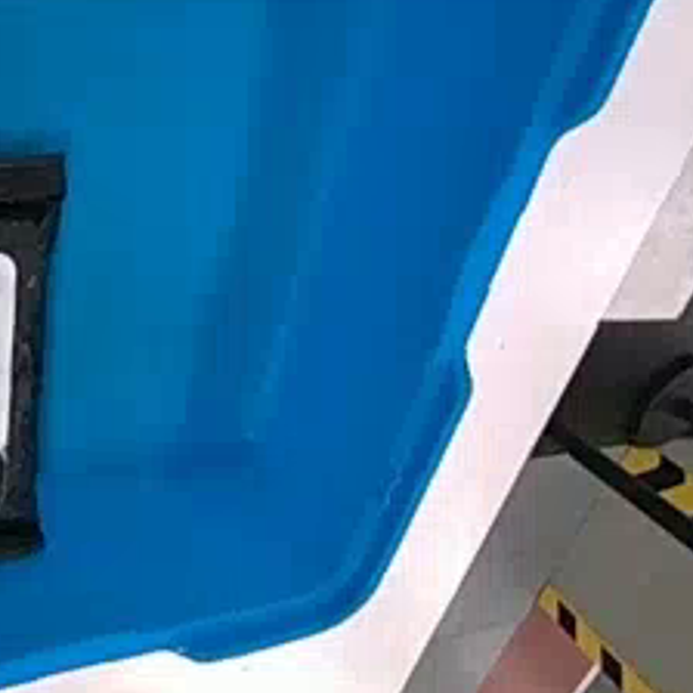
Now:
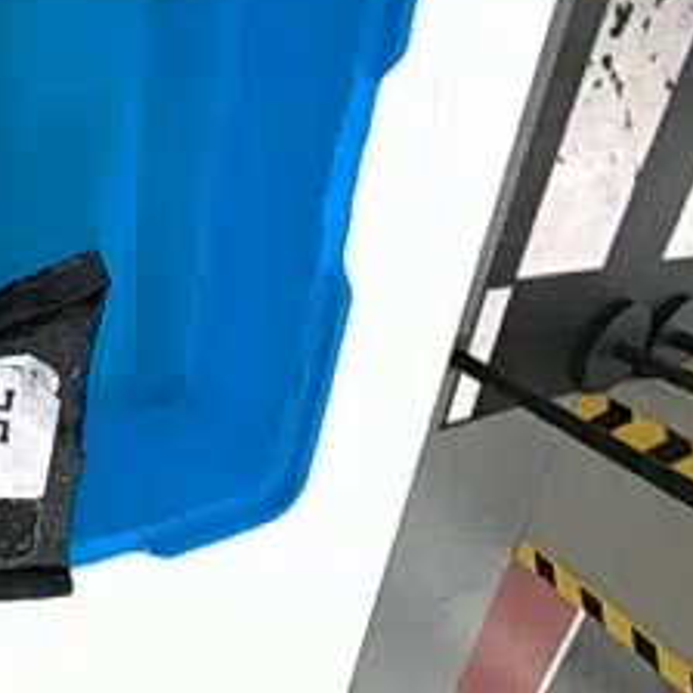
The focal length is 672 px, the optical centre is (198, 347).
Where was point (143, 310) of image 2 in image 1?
[213, 363]
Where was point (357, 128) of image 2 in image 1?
[518, 195]
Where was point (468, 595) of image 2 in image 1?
[484, 634]
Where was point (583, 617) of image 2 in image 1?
[596, 673]
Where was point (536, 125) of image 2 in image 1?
hidden
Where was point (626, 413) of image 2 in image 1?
[678, 473]
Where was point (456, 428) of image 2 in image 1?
hidden
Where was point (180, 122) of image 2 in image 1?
[290, 153]
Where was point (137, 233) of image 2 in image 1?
[219, 276]
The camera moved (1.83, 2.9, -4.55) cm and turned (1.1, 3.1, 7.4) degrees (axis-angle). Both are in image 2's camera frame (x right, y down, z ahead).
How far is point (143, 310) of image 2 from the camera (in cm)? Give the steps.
In image 1: (213, 363)
Lens distortion: small
With the camera's turn undone = (213, 363) rotated by (-1.1, -3.1, -7.4) degrees = (180, 376)
Disparity in y = 376 − 310 = 66 px
Pixels from centre = 376 − 347 = 29 px
Depth = (focal length × move down − pixels from centre × move ahead) / disparity = (672 × 2.9 − 29 × (-4.55)) / 66 = (1948.8 − (-131.95)) / 66 = 2080.75 / 66 = 31.5 cm
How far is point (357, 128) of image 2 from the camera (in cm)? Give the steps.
In image 1: (518, 195)
Lens distortion: small
With the camera's turn undone = (518, 195) rotated by (-1.1, -3.1, -7.4) degrees = (453, 175)
Disparity in x = 453 − 357 = 96 px
Pixels from centre = 453 − 198 = 255 px
Depth = (focal length × move right − pixels from centre × move ahead) / disparity = (672 × 1.83 − 255 × (-4.55)) / 96 = (1229.76 − (-1160.25)) / 96 = 2390.01 / 96 = 24.9 cm
